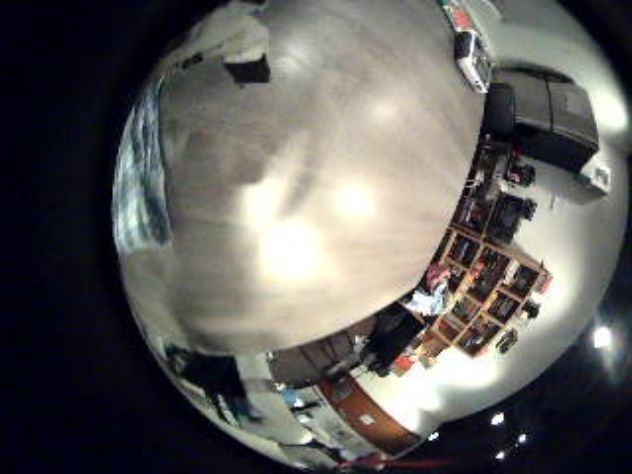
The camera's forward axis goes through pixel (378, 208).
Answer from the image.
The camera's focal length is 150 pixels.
Question: Which of pixel <409, 218> and pixel <427, 101> is at the greater distance from the camera?
Answer: pixel <409, 218>

Question: Which sits further from the lens, pixel <324, 259> or pixel <293, 232>?
Answer: pixel <324, 259>

Question: For this image, determine the depth of pixel <273, 265>. Report lengths in cm.
Answer: 15.9

